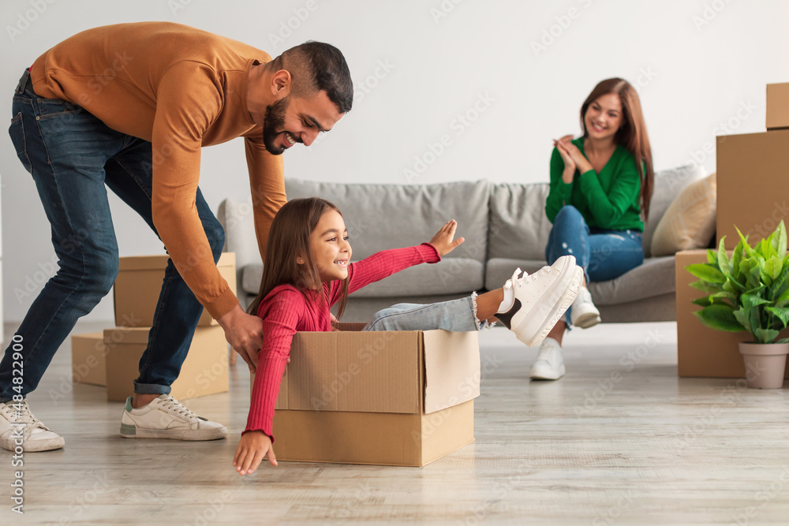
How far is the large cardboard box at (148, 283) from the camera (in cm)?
416.8
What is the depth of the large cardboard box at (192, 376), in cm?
402.3
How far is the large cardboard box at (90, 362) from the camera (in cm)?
469.5
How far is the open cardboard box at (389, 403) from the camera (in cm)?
237.1
